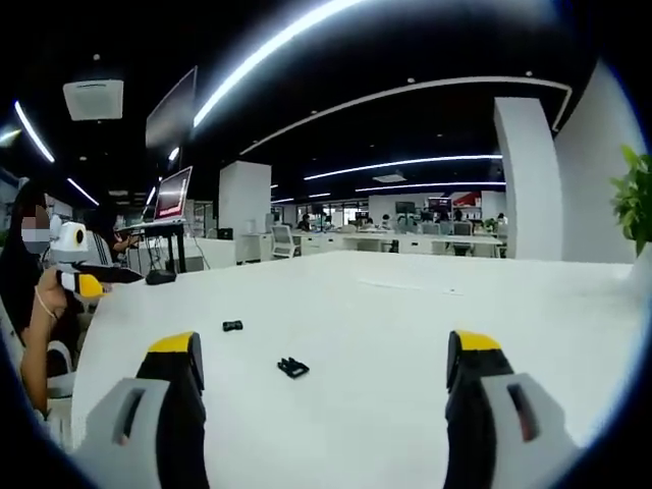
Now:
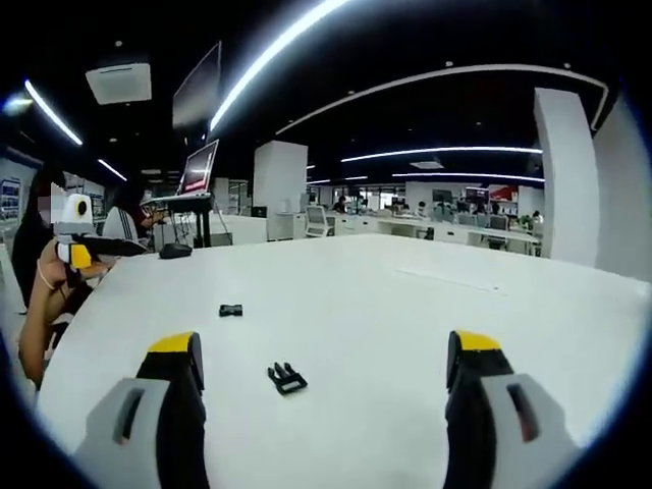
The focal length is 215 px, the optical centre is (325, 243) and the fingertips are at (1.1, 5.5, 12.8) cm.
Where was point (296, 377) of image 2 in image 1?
[300, 366]
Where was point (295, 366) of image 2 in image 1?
[297, 360]
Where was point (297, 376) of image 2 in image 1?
[301, 365]
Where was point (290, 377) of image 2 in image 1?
[296, 366]
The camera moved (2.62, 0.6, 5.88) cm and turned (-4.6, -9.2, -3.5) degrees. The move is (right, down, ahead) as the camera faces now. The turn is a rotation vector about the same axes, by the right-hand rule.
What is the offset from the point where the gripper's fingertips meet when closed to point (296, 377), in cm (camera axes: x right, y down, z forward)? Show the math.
Same point in image 1: (300, 366)
Lens distortion: large, but it has little effect on this depth
Without the rotation = (300, 366) rotated by (4.6, 9.2, 3.5) degrees = (328, 343)
Shift in y = 343 - 377 = -34 px
Pixels from centre = 343 - 243 = 100 px
Depth = (focal length * move down - pixels from centre * move ahead) / shift = (215 * 0.6 - 100 * 5.88) / (-34) = (129 - 588) / (-34) = -459 / (-34) = 13.5 cm
Right of the camera ~ -2.1 cm
Down from the camera ~ 9.8 cm
From the fingertips = (right, down, depth) - fingertips = (-2.1, 9.8, 13.5) - (1.1, 5.5, 12.8) = (-3.2, 4.3, 0.7) cm
Between the fingers? no
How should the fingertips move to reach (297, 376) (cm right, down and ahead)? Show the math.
Same point in image 1: (301, 365)
Lens distortion: large, but it has little effect on this depth
Without the rotation = (301, 365) rotated by (4.6, 9.2, 3.5) degrees = (329, 342)
Shift in y = 342 - 376 = -34 px
Pixels from centre = 342 - 243 = 99 px
Depth = (focal length * move down - pixels from centre * move ahead) / shift = (215 * 0.6 - 99 * 5.88) / (-34) = (129 - 582.12) / (-34) = -453.12 / (-34) = 13.3 cm
Right of the camera ~ -2.0 cm
Down from the camera ~ 9.6 cm
From the fingertips = (right, down, depth) - fingertips = (-2.0, 9.6, 13.3) - (1.1, 5.5, 12.8) = (-3.1, 4.1, 0.5) cm
Between the fingers? no
